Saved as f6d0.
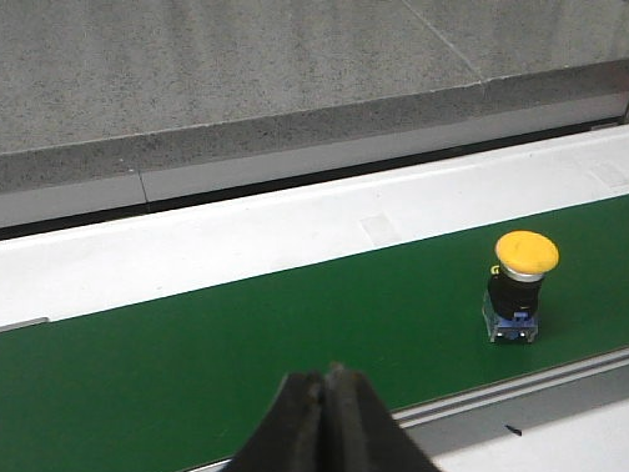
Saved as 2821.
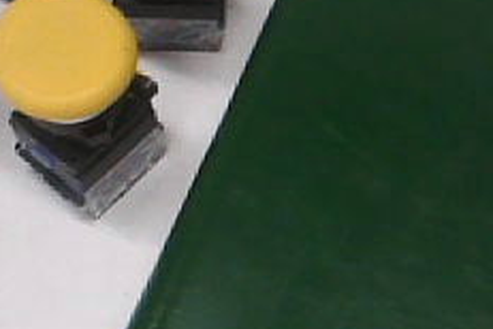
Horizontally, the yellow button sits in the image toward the left.
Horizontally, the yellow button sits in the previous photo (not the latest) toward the right.
